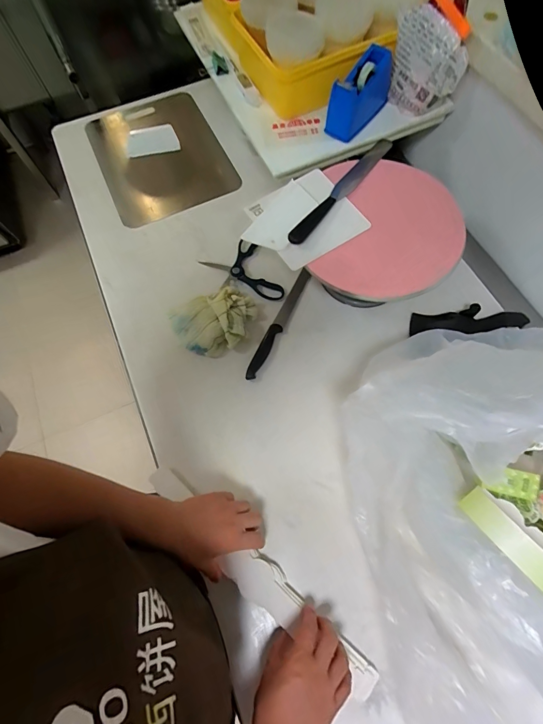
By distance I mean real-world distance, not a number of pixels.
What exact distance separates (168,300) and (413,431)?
0.491 m

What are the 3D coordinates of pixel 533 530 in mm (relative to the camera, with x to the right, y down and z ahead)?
(349, 224, 466)

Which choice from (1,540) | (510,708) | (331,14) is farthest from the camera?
(331,14)

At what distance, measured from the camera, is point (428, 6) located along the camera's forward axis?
0.579 meters

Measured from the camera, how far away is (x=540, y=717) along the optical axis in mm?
465

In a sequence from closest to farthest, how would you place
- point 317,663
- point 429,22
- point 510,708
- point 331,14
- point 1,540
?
1. point 1,540
2. point 317,663
3. point 510,708
4. point 429,22
5. point 331,14

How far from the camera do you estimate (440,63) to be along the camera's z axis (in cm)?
59.7

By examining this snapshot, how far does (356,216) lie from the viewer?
0.600 metres

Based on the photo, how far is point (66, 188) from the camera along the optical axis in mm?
2013

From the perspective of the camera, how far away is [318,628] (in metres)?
0.463

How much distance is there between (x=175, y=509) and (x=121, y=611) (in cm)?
17.7

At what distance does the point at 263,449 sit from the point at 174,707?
39.8cm

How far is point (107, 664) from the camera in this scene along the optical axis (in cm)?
25.0

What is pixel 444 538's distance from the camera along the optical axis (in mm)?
456

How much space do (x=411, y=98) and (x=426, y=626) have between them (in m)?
0.844

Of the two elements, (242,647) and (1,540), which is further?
(242,647)

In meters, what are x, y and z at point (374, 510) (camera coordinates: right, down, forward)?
(0.146, 0.210, 0.496)

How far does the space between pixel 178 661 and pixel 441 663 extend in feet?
1.090

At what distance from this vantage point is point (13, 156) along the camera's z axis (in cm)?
218.5

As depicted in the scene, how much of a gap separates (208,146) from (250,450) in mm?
750

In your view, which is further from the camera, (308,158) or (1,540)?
(308,158)

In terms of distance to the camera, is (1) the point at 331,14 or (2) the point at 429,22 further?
(1) the point at 331,14

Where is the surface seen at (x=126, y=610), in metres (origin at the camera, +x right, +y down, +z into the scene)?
(-0.116, 0.199, 0.281)
